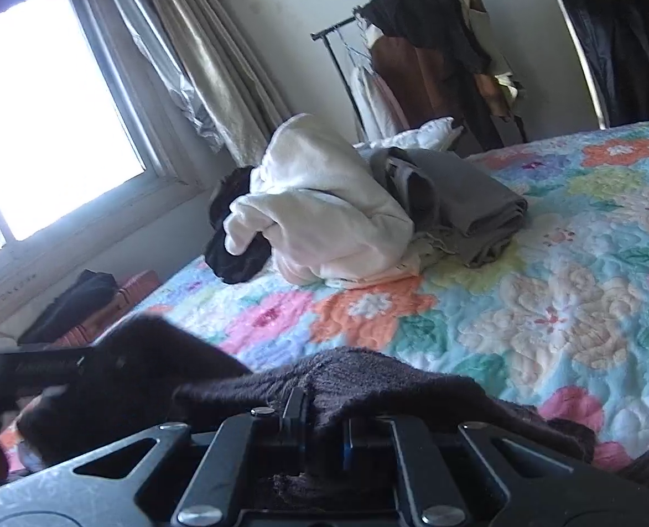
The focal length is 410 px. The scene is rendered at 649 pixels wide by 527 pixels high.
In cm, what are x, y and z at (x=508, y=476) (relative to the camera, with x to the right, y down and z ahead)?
(3.3, 3.7, 6.1)

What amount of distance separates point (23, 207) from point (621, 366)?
1.558 metres

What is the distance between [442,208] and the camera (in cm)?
51.7

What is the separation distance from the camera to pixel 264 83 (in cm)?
168.5

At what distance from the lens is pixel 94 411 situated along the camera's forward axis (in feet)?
0.580

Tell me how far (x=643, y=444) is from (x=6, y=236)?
1510mm

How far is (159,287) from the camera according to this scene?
108.9 cm

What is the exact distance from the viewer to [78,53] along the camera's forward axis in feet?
4.484

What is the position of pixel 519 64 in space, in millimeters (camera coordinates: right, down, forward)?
(691, -727, 1239)

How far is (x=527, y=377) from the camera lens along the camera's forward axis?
0.282 metres

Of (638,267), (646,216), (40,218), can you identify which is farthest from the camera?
(40,218)

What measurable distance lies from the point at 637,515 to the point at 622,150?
801mm

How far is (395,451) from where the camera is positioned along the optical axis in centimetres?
8.0

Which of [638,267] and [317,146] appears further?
[317,146]

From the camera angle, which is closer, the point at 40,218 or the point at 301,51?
the point at 40,218

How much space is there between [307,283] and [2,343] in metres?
1.015

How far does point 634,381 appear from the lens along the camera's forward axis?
226 millimetres
